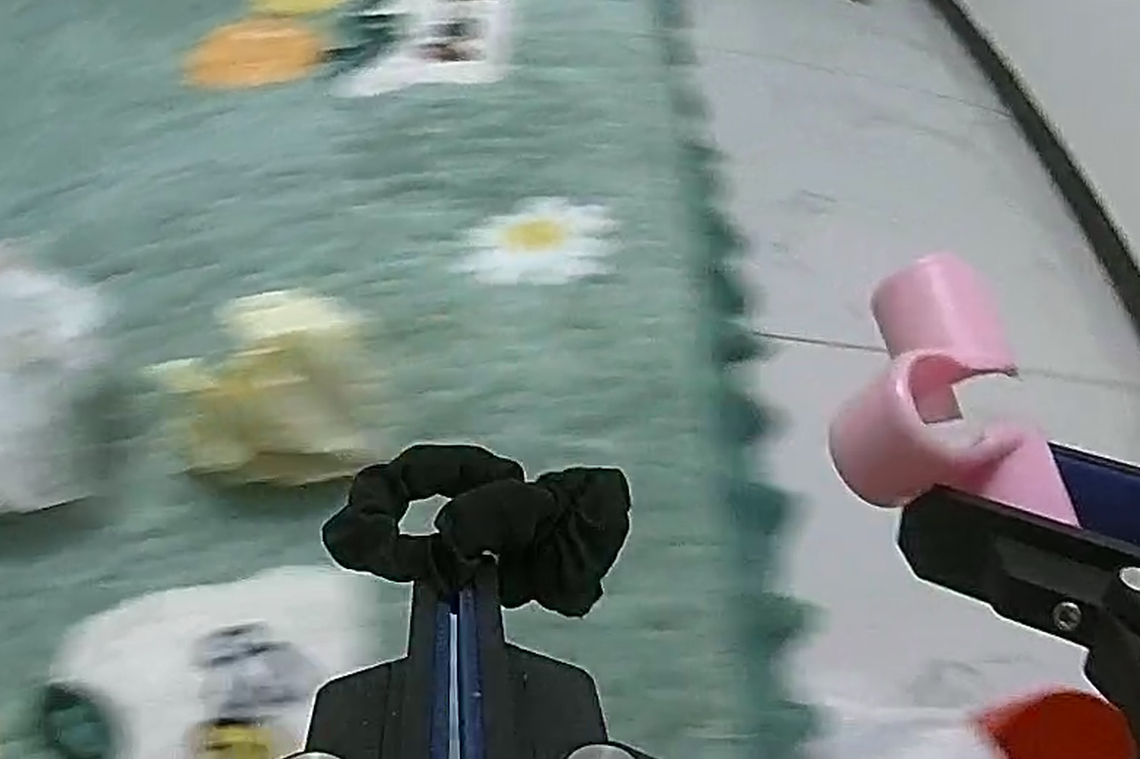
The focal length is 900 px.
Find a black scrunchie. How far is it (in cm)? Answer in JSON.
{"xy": [480, 518], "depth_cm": 12.0}
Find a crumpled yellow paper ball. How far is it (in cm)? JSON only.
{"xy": [273, 387], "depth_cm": 29.3}
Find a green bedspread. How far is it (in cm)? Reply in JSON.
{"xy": [186, 205], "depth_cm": 43.8}
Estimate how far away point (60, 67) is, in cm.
54.8
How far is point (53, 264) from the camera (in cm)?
41.1
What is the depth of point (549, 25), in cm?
57.4
